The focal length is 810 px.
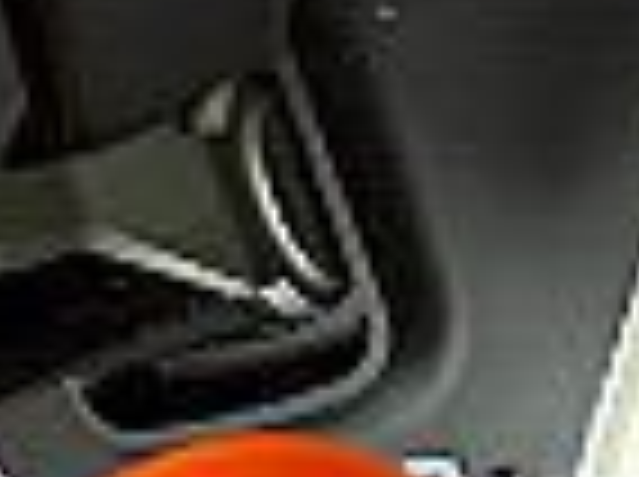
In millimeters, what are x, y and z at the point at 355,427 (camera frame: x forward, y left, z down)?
(439, -20, 103)

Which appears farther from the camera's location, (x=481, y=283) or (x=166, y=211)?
(x=481, y=283)

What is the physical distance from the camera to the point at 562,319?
0.395 m

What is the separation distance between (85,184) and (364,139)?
0.514 ft

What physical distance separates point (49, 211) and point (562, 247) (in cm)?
23.6

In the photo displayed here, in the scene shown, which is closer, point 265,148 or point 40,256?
point 40,256

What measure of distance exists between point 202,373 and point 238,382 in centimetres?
3.0

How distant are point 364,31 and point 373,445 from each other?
221 millimetres

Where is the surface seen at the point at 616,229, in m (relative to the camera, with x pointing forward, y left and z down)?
(0.382, -0.142, -0.004)

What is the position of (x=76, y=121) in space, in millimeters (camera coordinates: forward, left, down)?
(557, 161, -77)

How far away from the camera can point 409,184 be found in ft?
1.373

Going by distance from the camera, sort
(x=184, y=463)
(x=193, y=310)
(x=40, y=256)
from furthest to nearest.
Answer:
(x=193, y=310), (x=40, y=256), (x=184, y=463)

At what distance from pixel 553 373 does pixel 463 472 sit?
0.239 feet

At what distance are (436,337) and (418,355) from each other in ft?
0.044

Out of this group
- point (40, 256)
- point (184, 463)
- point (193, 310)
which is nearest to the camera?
point (184, 463)

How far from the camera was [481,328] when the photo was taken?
41.1 cm

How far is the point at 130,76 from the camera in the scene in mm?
540

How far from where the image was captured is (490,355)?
0.411 meters

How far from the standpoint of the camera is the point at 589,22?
38.5 cm

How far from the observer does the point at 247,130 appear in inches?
14.97

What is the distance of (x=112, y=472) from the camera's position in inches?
21.46

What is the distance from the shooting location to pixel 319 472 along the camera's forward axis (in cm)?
15.4

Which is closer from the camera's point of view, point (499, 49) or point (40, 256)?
point (40, 256)
